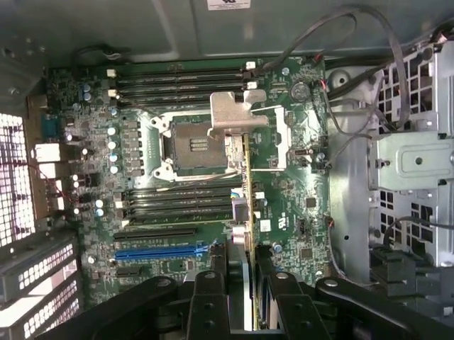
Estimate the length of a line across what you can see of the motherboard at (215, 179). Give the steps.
True size ≈ 28.9 cm
Opposite edges: (60, 188), (327, 174)
Size in pixels = √((327 − 60)² + (188 − 174)²) = 267 px
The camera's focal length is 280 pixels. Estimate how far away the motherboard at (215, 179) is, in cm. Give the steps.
Depth = focal length × true size ÷ size in pixels = 280 × 28.9 ÷ 267 = 30.3 cm
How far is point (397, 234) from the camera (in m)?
0.29
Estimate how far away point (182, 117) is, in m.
0.30
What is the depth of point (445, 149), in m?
0.24
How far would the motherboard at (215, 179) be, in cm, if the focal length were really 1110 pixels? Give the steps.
Depth = focal length × true size ÷ size in pixels = 1110 × 28.9 ÷ 267 = 120.1 cm
